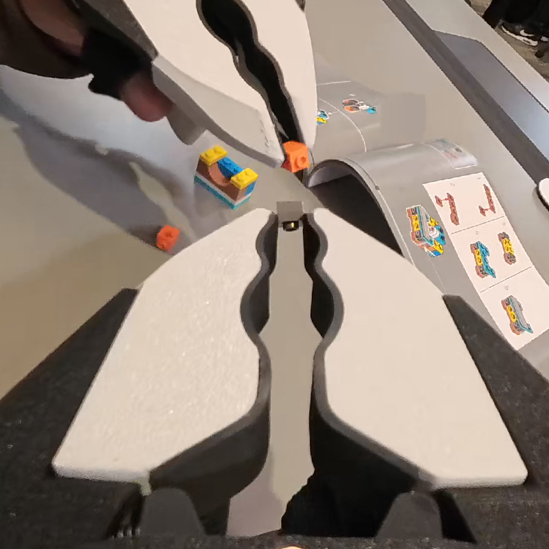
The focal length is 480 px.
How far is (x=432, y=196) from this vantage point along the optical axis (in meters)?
0.30

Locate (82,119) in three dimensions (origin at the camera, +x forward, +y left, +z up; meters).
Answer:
(0.290, 0.115, 0.096)

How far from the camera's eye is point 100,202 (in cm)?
25.5

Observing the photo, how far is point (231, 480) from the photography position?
0.247 feet

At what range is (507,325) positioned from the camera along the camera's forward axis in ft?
0.93

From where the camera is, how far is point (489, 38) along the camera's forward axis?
2.088ft

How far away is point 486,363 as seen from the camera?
8.1 cm

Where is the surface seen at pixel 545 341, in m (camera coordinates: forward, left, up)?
(0.292, -0.169, -0.039)

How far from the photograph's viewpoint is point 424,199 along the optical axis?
29.1 cm

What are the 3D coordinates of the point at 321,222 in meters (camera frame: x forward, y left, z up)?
(0.119, -0.012, 0.014)

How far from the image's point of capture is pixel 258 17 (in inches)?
6.92

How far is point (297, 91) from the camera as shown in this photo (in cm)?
17.4
